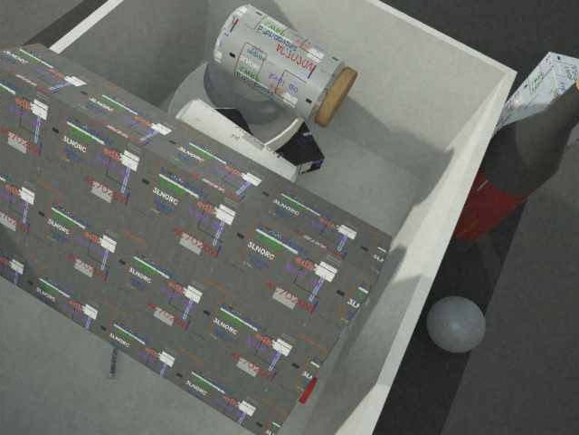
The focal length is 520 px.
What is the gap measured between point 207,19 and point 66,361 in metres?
0.488

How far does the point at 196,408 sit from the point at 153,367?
0.473 ft

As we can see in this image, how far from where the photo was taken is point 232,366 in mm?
401

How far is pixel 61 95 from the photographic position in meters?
0.355

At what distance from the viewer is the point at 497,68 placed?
1.938 ft

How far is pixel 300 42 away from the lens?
0.542 m

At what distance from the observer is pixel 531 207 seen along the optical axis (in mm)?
1717

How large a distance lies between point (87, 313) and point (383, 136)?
0.478 m

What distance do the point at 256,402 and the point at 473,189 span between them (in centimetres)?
37.0

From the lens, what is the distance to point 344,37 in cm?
65.2

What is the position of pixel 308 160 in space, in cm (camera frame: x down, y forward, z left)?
(-7.7, 71.0, -2.6)

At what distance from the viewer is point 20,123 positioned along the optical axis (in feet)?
1.210

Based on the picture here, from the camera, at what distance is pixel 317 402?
0.577 m

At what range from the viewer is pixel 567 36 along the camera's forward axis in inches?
40.66

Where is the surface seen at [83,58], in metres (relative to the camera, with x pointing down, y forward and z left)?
(-0.158, 0.509, 0.204)

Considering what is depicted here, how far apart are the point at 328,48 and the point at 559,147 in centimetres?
29.9

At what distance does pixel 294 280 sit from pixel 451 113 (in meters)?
0.411

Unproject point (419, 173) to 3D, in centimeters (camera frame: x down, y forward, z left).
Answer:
(-6.4, 76.7, -18.9)
